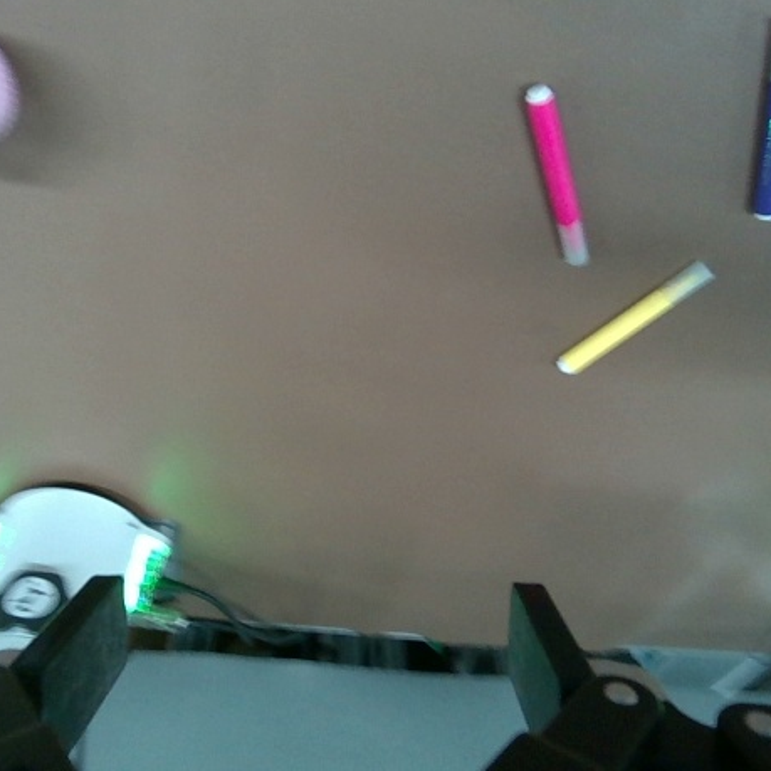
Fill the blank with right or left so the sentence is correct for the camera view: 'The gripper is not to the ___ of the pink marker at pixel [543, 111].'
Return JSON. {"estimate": "right"}
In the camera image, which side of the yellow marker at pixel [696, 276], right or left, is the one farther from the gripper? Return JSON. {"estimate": "right"}
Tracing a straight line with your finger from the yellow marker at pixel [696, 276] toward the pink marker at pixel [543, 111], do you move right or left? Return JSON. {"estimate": "left"}
